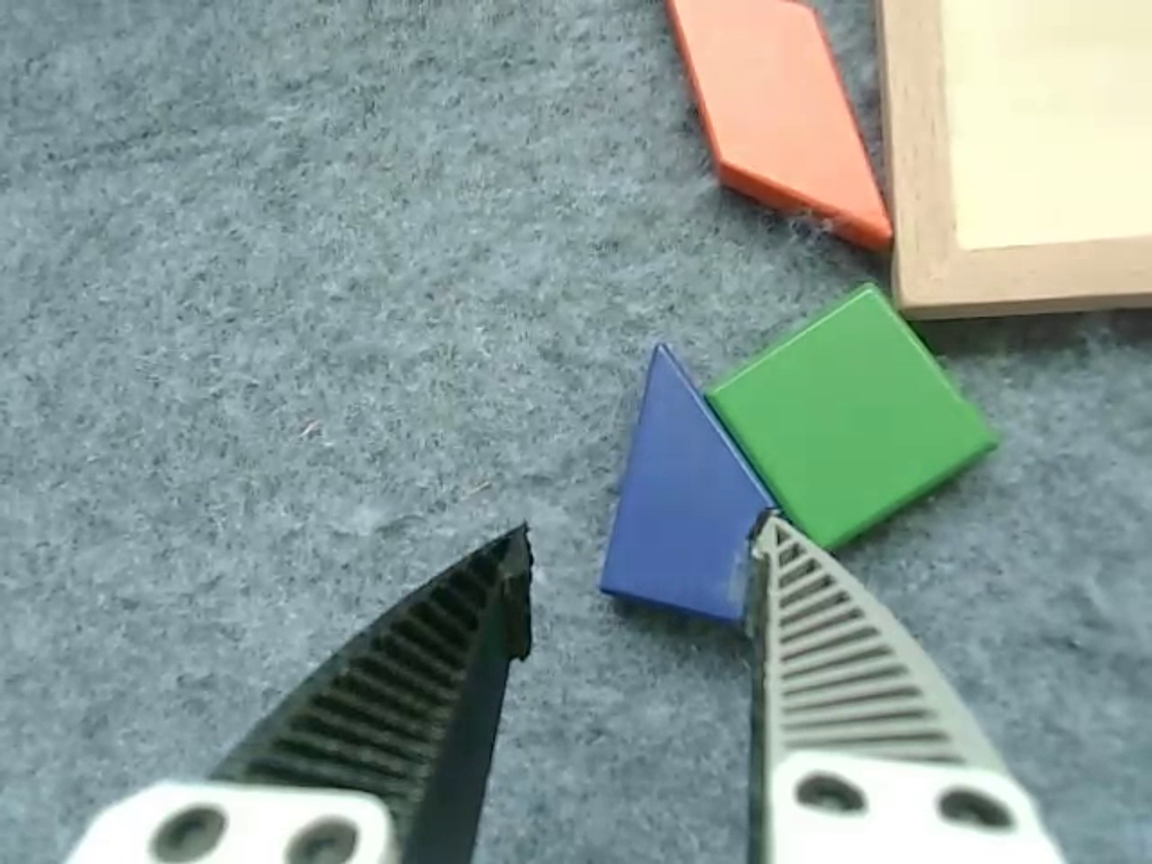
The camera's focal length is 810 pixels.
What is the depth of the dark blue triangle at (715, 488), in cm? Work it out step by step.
True size ≈ 2.6 cm
Opposite edges: (626, 467), (775, 503)
Size in the image = √((775 - 626)² + (503 - 467)²) = 153 px
Distance from the camera = focal length × true size / size in the image = 810 × 2.6 / 153 = 13.8 cm
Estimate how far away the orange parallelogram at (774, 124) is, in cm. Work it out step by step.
True size ≈ 2.6 cm
Opposite edges: (710, 146), (849, 100)
Size in the image = √((849 - 710)² + (146 - 100)²) = 146 px
Distance from the camera = focal length × true size / size in the image = 810 × 2.6 / 146 = 14.4 cm
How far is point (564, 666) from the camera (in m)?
0.15
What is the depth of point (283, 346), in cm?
17.8
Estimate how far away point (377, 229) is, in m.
0.18
